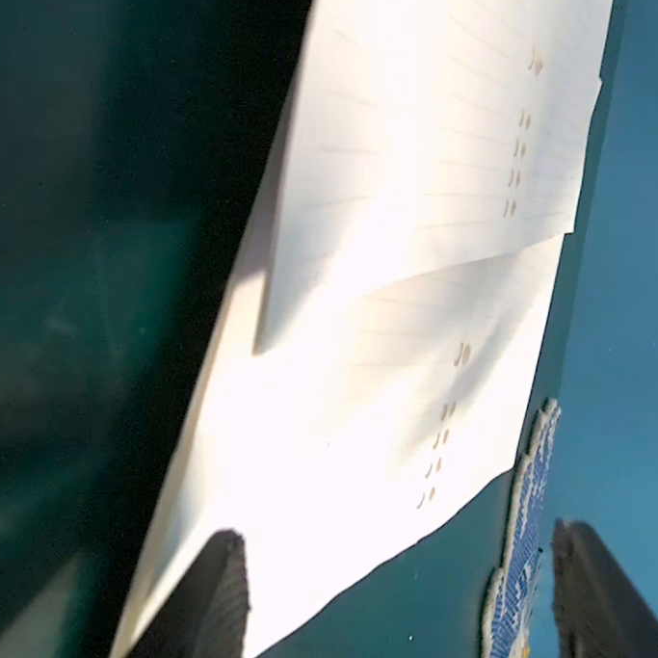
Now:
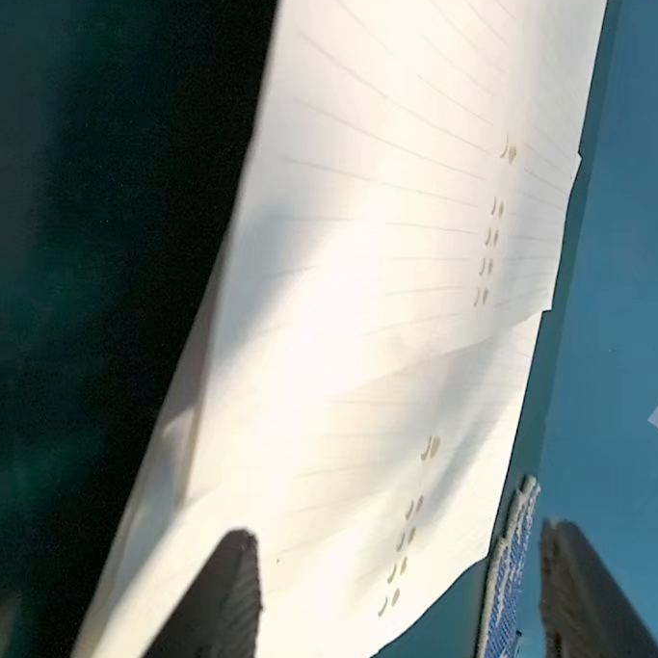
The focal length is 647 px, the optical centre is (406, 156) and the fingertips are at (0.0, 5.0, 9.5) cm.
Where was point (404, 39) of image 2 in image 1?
out of view
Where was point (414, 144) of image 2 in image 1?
[449, 48]
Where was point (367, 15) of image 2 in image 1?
out of view
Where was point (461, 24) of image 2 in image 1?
out of view
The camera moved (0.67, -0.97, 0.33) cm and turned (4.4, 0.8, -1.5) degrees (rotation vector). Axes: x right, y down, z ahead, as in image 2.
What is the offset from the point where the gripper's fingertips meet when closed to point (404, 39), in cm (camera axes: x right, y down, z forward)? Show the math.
In image 1: out of view, so can't triangulate
Depth by eye: about 12.8 cm
Right of the camera = (x - centre x) * depth / focal length = (404 - 406) * 12.8 / 647 = 0.0 cm
Down from the camera = (y - centre y) * depth / focal length = (39 - 156) * 12.8 / 647 = -2.3 cm
From the fingertips = (right, down, depth) - fingertips = (0.0, -2.3, 12.8) - (0.0, 5.0, 9.5) = (0.0, -7.3, 3.3) cm
Would closing now pinch that exact spot? no
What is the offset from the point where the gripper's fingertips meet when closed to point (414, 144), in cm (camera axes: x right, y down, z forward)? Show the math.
In image 1: (449, 48)
Lens distortion: small, but non-square pixels can throw off triangulation
Depth by eye: about 14.7 cm
Right of the camera = (x - centre x) * depth / focal length = (414 - 406) * 14.7 / 647 = 0.2 cm
Down from the camera = (y - centre y) * depth / focal length = (144 - 156) * 14.7 / 647 = -0.3 cm
From the fingertips = (right, down, depth) - fingertips = (0.2, -0.3, 14.7) - (0.0, 5.0, 9.5) = (0.2, -5.3, 5.2) cm
Would closing now pinch that exact spot? no
